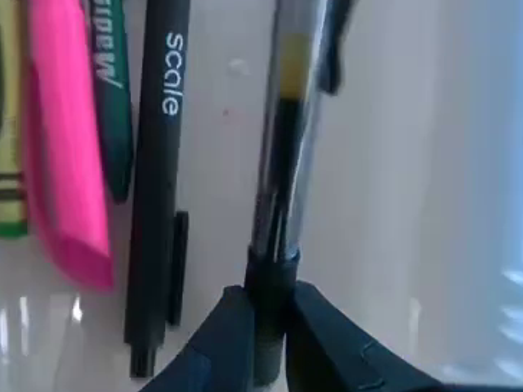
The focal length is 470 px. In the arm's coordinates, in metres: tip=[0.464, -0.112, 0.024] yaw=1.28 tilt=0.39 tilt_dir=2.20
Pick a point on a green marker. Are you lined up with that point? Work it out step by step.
Green marker: at (108, 94)
Where the gripper would land: (241, 289)
Gap right in the image ≈ -0.035 m
Gap up in the image ≈ 0.047 m
Image right, in the arm's axes = (cos(yaw), sin(yaw)) = (cos(1.28), sin(1.28)) = (0.287, 0.958)
Image up, in the arm's axes = (-sin(yaw), cos(yaw)) = (-0.958, 0.287)
Move = gap right * image right + gap up * image up = -0.035 * (0.287, 0.958) + 0.047 * (-0.958, 0.287) = (-0.055, -0.020) m
New position = tip + move = (0.464, -0.112) + (-0.055, -0.020) = (0.409, -0.132) m
Length of the move = sqrt((-0.055)^2 + (-0.020)^2) = 0.059 m
Lined up (within 0.02 m)? 0.059 >= 0.02, so no
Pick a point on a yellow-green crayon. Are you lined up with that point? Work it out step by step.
Yellow-green crayon: at (2, 108)
Where the gripper would land: (241, 289)
Gap right in the image ≈ -0.057 m
Gap up in the image ≈ 0.044 m
Image right, in the arm's axes = (cos(yaw), sin(yaw)) = (cos(1.28), sin(1.28)) = (0.287, 0.958)
Image up, in the arm's axes = (-sin(yaw), cos(yaw)) = (-0.958, 0.287)
Move = gap right * image right + gap up * image up = -0.057 * (0.287, 0.958) + 0.044 * (-0.958, 0.287) = (-0.059, -0.042) m
New position = tip + move = (0.464, -0.112) + (-0.059, -0.042) = (0.405, -0.154) m
Length of the move = sqrt((-0.059)^2 + (-0.042)^2) = 0.072 m
Lined up (within 0.02 m)? 0.072 >= 0.02, so no
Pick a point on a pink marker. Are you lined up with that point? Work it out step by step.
Pink marker: at (69, 151)
Where the gripper would land: (241, 289)
Gap right in the image ≈ -0.043 m
Gap up in the image ≈ 0.034 m
Image right, in the arm's axes = (cos(yaw), sin(yaw)) = (cos(1.28), sin(1.28)) = (0.287, 0.958)
Image up, in the arm's axes = (-sin(yaw), cos(yaw)) = (-0.958, 0.287)
Move = gap right * image right + gap up * image up = -0.043 * (0.287, 0.958) + 0.034 * (-0.958, 0.287) = (-0.045, -0.031) m
New position = tip + move = (0.464, -0.112) + (-0.045, -0.031) = (0.419, -0.143) m
Length of the move = sqrt((-0.045)^2 + (-0.031)^2) = 0.055 m
Lined up (within 0.02 m)? 0.055 >= 0.02, so no
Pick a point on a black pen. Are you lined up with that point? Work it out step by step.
Black pen: at (158, 165)
Where the gripper would land: (241, 289)
Gap right in the image ≈ -0.024 m
Gap up in the image ≈ 0.031 m
Image right, in the arm's axes = (cos(yaw), sin(yaw)) = (cos(1.28), sin(1.28)) = (0.287, 0.958)
Image up, in the arm's axes = (-sin(yaw), cos(yaw)) = (-0.958, 0.287)
Move = gap right * image right + gap up * image up = -0.024 * (0.287, 0.958) + 0.031 * (-0.958, 0.287) = (-0.037, -0.014) m
New position = tip + move = (0.464, -0.112) + (-0.037, -0.014) = (0.427, -0.126) m
Length of the move = sqrt((-0.037)^2 + (-0.014)^2) = 0.040 m
Lined up (within 0.02 m)? 0.040 >= 0.02, so no
